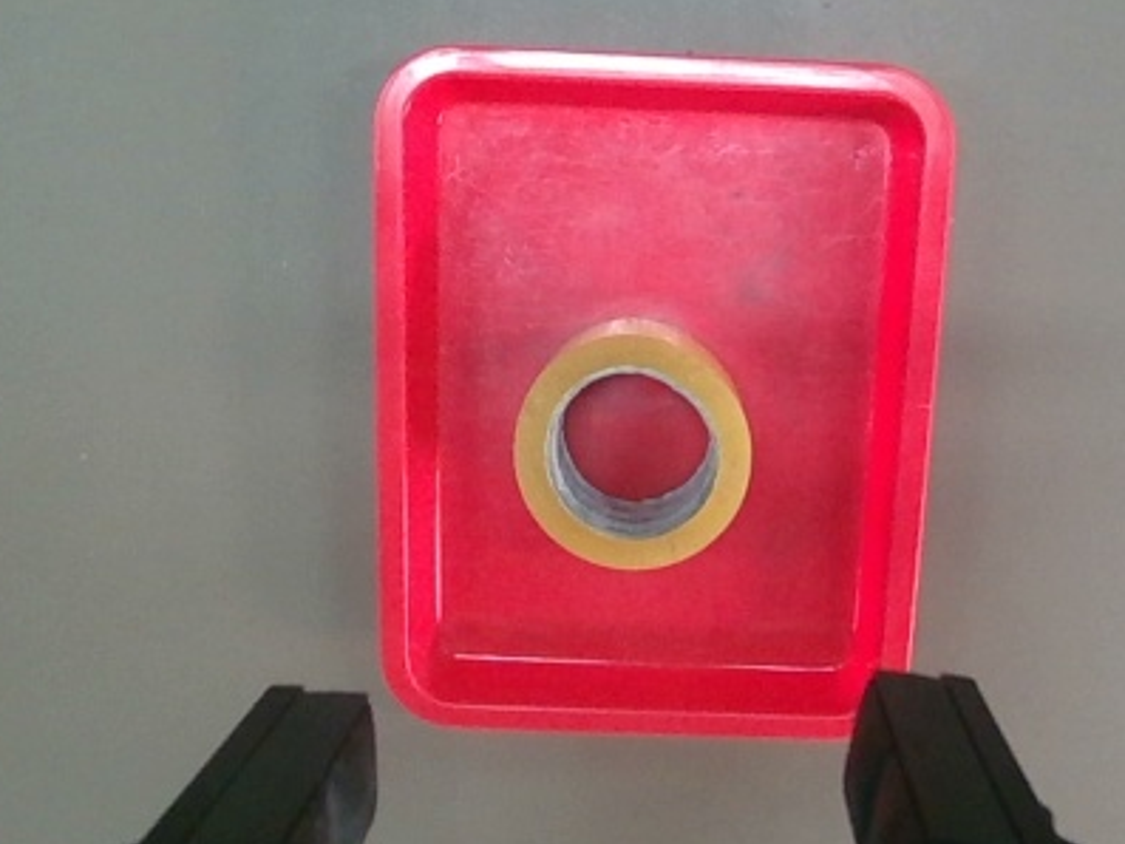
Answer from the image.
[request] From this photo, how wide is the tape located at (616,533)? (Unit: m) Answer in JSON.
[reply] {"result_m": 0.107}
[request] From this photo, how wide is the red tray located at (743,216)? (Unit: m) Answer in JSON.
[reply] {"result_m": 0.264}
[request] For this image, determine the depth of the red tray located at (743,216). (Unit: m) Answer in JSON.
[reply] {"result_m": 0.534}
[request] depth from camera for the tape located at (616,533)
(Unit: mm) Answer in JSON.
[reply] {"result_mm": 515}
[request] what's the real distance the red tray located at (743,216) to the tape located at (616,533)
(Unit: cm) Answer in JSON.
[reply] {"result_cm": 16.4}
